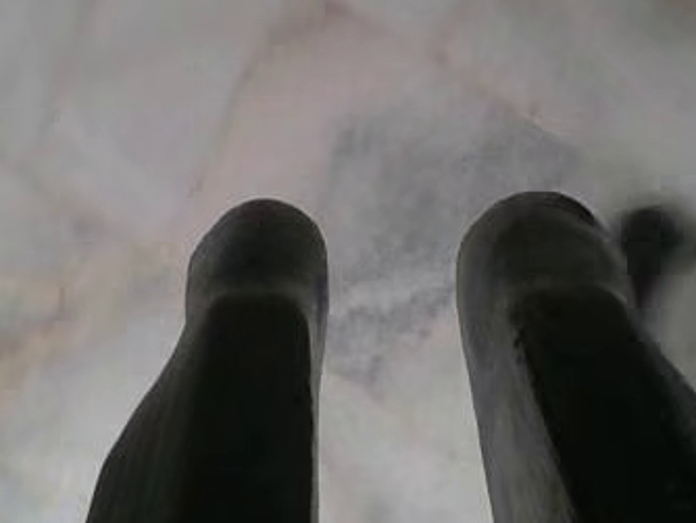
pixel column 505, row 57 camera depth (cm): 59.6
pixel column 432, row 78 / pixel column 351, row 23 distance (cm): 7.1
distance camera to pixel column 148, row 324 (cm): 67.7
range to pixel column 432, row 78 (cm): 60.7
